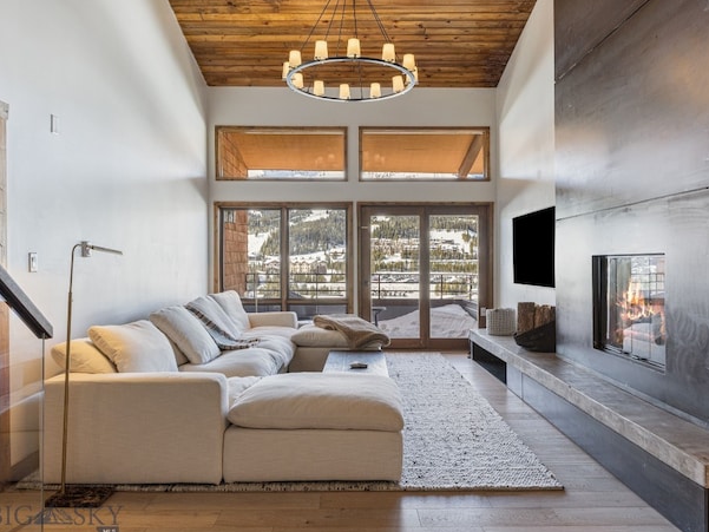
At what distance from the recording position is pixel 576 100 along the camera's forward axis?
387cm

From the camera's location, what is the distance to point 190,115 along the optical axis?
6404 millimetres

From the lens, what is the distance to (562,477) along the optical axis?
2.81 m

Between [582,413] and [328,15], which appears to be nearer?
[582,413]

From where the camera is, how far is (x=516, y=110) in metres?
6.27

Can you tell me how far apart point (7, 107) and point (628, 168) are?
3578 millimetres

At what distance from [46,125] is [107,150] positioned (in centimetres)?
85

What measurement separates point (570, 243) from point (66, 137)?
370cm

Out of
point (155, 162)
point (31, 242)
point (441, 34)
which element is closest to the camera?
point (31, 242)

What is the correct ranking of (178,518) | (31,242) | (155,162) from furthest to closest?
(155,162)
(31,242)
(178,518)

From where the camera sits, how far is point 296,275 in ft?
24.0

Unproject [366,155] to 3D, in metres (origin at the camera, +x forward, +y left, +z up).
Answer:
(7.26, -0.16, 1.54)

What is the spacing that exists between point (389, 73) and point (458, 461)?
5.32m

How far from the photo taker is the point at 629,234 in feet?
10.3

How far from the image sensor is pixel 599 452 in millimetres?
2982

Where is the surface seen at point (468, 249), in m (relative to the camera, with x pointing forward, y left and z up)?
(7.27, -1.59, 0.23)

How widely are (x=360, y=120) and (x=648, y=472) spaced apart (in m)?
5.70

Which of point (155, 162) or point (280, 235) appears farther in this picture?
point (280, 235)

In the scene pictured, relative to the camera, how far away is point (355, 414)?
268cm

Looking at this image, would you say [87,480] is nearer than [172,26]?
Yes

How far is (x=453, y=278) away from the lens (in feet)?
23.8

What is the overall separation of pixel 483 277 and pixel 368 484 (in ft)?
16.3

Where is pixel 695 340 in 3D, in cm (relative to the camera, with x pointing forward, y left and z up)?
(250, -163, -36)
